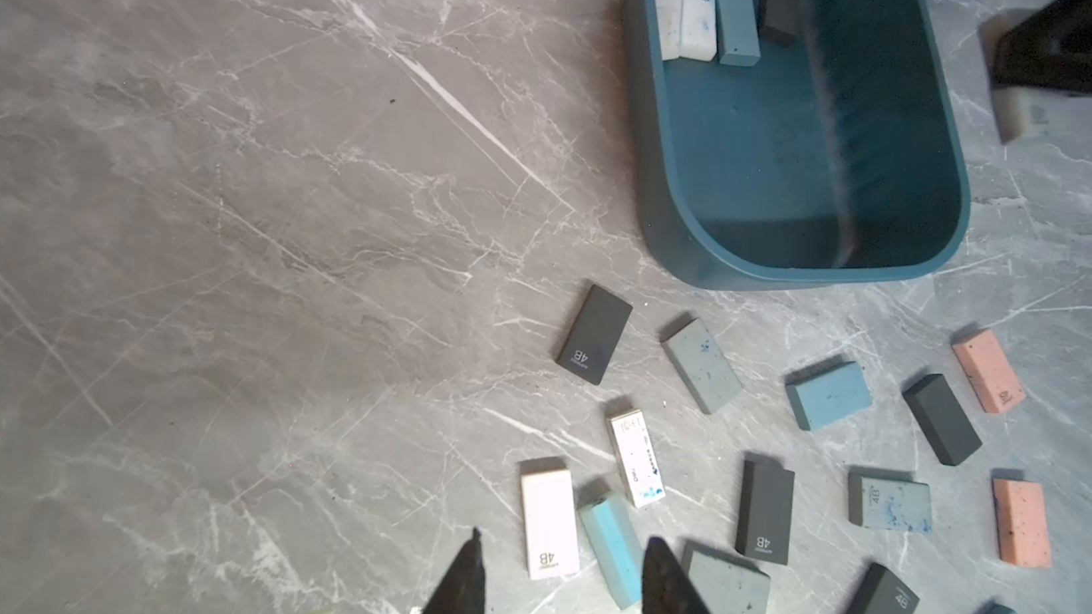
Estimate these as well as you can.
Would the left-right distance between the white eraser seen at (548, 487) and the light blue eraser seen at (831, 396) start shrinking if the white eraser seen at (548, 487) rolled toward the right of the picture?
Answer: yes
Cutting the photo along a vertical line between the white eraser seen at (548, 487) and the light blue eraser seen at (831, 396), which half, left or right, would the light blue eraser seen at (831, 396) end up in?
Answer: right
Should a rope on the dark grey eraser seen at (765, 479) be pulled leftwards to centre it in the frame?
Answer: yes
